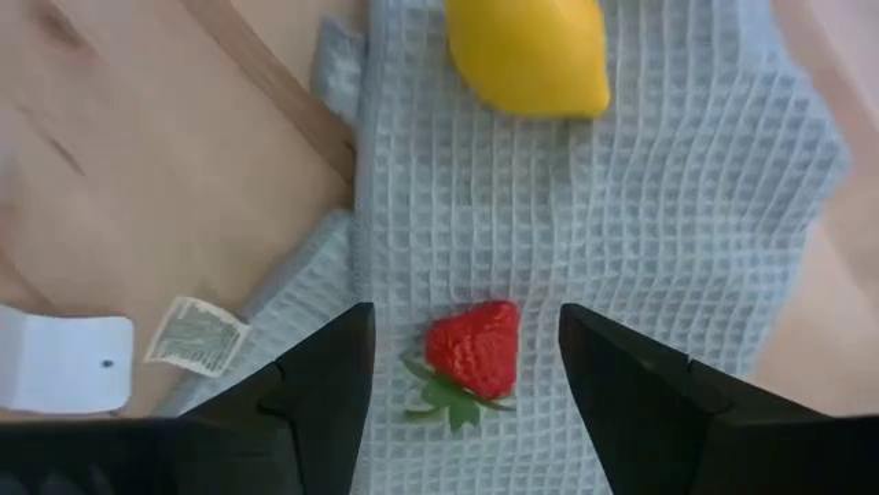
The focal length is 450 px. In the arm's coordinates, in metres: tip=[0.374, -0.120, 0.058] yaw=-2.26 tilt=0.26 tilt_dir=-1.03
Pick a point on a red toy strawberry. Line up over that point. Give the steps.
Red toy strawberry: at (471, 345)
Where the gripper would land: (448, 276)
Error right in the picture ≈ 0.008 m
Error up in the picture ≈ -0.025 m
Picture right, in the arm's axes = (cos(yaw), sin(yaw)) = (cos(-2.26), sin(-2.26)) = (-0.636, -0.772)
Picture up, in the arm's axes = (-sin(yaw), cos(yaw)) = (0.772, -0.636)
Move = error right * picture right + error up * picture up = 0.008 * (-0.636, -0.772) + (-0.025) * (0.772, -0.636) = (-0.024, 0.010) m
Goal = tip + move = (0.374, -0.120) + (-0.024, 0.010) = (0.350, -0.110) m
Length of the move = sqrt((-0.024)^2 + 0.010^2) = 0.026 m
Lined up before moving (within 0.02 m)? 0.026 >= 0.02, so no
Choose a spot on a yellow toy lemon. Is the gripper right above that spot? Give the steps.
Yellow toy lemon: at (526, 43)
Where the gripper would land: (448, 276)
Error right in the picture ≈ 0.022 m
Error up in the picture ≈ 0.079 m
Picture right, in the arm's axes = (cos(yaw), sin(yaw)) = (cos(-2.26), sin(-2.26)) = (-0.636, -0.772)
Picture up, in the arm's axes = (-sin(yaw), cos(yaw)) = (0.772, -0.636)
Move = error right * picture right + error up * picture up = 0.022 * (-0.636, -0.772) + 0.079 * (0.772, -0.636) = (0.047, -0.067) m
Goal = tip + move = (0.374, -0.120) + (0.047, -0.067) = (0.421, -0.187) m
Length of the move = sqrt(0.047^2 + (-0.067)^2) = 0.082 m
Lined up (within 0.02 m)? 0.082 >= 0.02, so no
